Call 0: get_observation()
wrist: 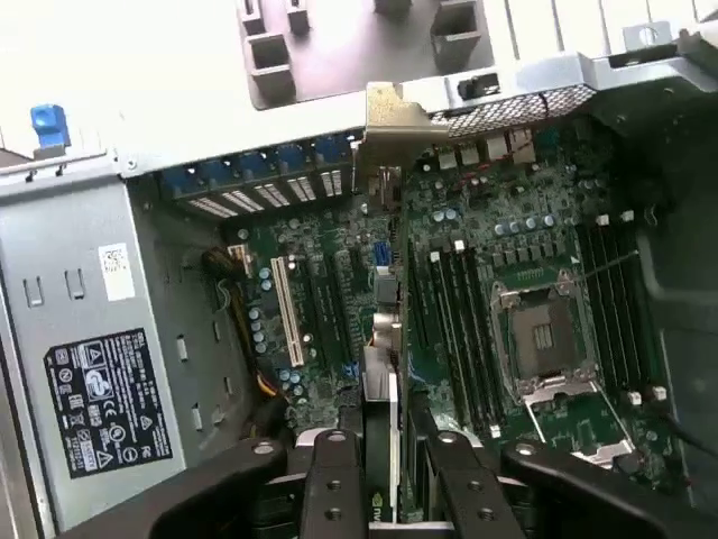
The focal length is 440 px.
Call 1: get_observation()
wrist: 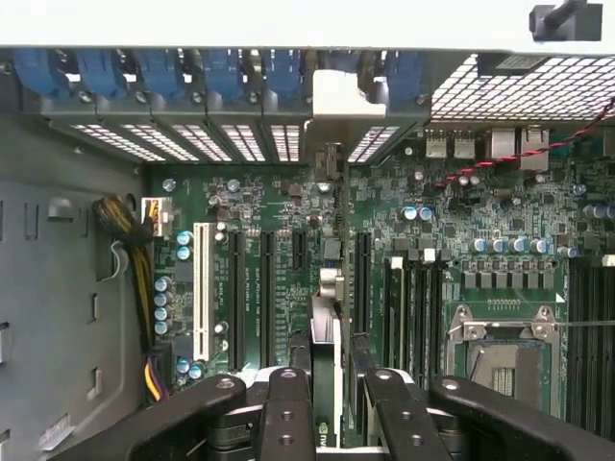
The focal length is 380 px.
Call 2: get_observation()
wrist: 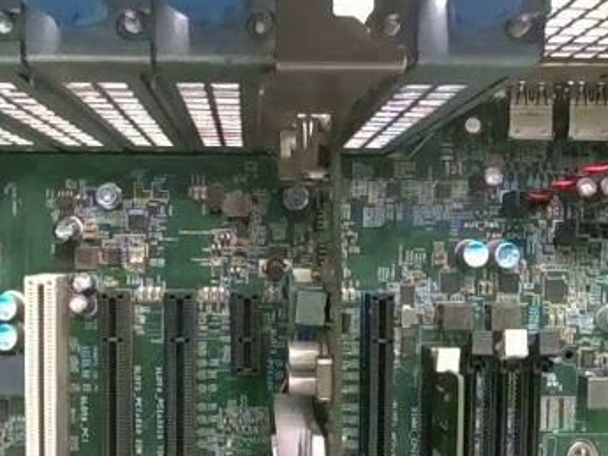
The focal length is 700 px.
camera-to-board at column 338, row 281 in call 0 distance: 355 mm.
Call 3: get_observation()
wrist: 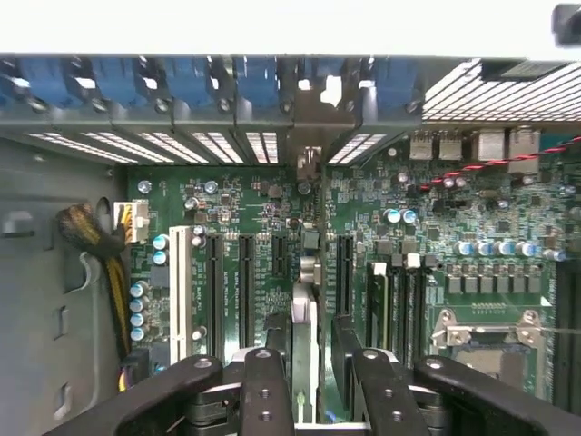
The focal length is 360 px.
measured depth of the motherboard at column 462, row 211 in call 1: 249 mm.
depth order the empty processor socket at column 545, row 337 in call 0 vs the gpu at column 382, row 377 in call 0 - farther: The empty processor socket.
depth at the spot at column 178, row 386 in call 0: 222 mm.
